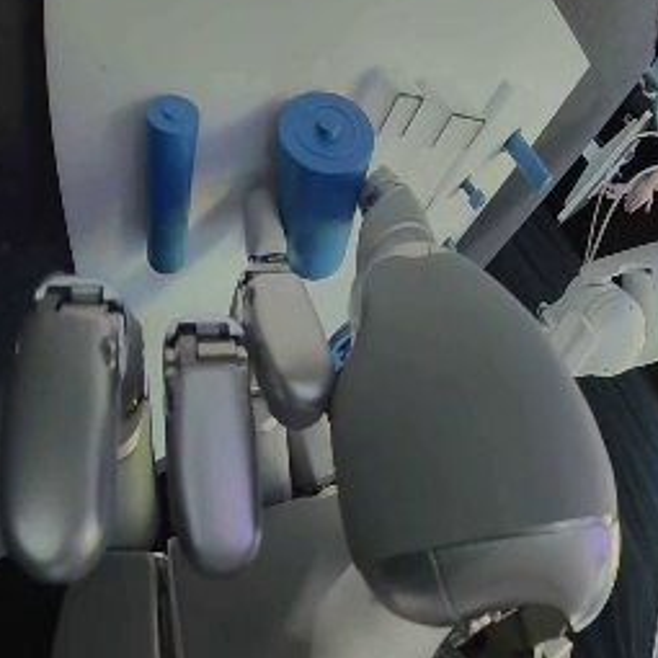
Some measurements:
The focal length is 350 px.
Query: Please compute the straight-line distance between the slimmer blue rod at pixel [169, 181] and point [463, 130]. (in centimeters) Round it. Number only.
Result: 14
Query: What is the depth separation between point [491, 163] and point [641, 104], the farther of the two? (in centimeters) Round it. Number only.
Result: 74
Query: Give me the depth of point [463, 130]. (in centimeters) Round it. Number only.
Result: 15
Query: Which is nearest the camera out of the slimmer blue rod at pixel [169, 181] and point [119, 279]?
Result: slimmer blue rod at pixel [169, 181]
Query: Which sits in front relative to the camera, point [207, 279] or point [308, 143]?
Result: point [308, 143]
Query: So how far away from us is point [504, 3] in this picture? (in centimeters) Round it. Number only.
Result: 13
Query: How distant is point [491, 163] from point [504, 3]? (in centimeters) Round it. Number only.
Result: 14
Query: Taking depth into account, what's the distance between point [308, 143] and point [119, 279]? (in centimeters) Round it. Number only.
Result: 8
